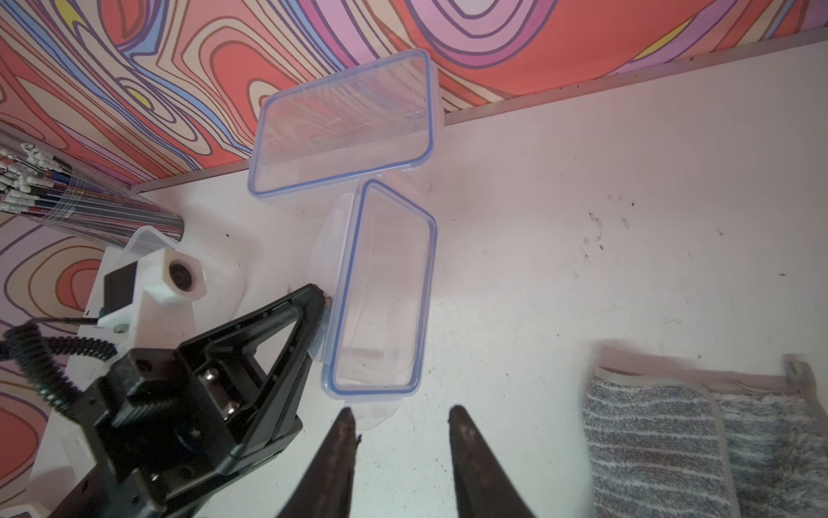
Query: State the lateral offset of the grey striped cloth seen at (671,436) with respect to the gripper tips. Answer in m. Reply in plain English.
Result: 0.212 metres to the right to line up with the grey striped cloth seen at (671,436).
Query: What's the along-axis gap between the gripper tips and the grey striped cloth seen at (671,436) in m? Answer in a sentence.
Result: That'd be 0.085 metres.
